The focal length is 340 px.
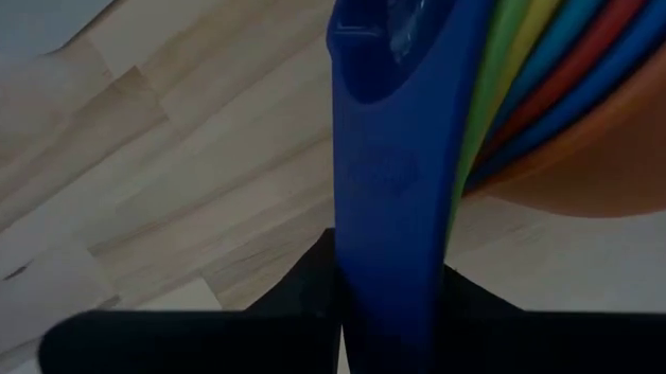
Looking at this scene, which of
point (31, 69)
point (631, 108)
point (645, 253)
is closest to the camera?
point (631, 108)

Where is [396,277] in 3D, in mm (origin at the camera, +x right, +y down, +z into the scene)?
(12, 17, 65)

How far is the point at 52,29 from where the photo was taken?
142 millimetres

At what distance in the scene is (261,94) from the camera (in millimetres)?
142

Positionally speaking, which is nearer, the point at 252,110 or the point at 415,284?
the point at 415,284

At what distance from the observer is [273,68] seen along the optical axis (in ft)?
0.46

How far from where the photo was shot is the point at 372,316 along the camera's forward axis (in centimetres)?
7.2

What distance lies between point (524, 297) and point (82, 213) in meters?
0.21

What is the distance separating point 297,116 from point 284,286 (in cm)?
8.9

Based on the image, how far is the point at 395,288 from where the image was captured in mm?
66

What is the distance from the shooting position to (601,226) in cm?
13.1

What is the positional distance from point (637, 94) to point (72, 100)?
0.20 meters

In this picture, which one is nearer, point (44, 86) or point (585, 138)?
point (585, 138)

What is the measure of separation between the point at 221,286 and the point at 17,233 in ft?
0.38

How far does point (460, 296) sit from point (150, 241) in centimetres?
15.4

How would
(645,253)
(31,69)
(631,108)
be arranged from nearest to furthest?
(631,108)
(645,253)
(31,69)

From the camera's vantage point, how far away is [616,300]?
13.6cm

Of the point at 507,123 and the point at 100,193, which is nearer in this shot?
the point at 507,123

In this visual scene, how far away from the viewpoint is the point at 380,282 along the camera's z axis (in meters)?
0.07

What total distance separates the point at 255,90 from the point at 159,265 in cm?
10.0

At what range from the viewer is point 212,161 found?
153 mm

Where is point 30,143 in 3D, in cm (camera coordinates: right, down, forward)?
(-14.8, -2.1, 16.8)

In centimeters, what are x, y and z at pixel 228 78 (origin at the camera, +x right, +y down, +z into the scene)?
(-4.3, -4.5, 14.3)
